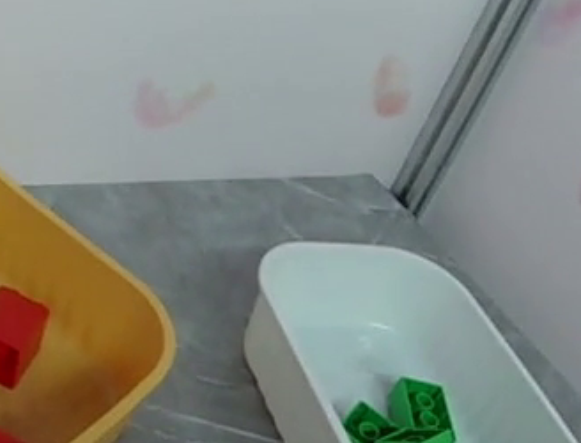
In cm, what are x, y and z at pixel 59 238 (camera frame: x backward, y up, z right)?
(-39.8, -1.0, -12.8)

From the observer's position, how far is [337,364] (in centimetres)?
49.3

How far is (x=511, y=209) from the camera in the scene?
695 millimetres

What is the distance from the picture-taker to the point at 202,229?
564mm

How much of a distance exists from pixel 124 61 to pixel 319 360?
243mm

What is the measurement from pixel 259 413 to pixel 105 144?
23.1cm

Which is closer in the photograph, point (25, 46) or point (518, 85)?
point (25, 46)

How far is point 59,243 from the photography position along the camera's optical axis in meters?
0.399

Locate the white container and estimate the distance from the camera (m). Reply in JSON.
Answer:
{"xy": [346, 319], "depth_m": 0.521}

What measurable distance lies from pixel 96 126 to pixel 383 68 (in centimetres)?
26.5

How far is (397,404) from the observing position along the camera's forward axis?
18.17 inches

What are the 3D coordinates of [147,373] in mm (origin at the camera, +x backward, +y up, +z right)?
(-361, -75, -71)

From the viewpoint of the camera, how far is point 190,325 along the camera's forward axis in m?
0.473

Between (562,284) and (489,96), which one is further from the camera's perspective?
(489,96)

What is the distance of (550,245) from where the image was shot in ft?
2.180

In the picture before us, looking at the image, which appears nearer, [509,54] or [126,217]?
[126,217]

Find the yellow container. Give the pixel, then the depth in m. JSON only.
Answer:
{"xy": [116, 302], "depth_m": 0.391}

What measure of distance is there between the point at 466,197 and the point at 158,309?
17.12 inches

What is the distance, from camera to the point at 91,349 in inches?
16.04
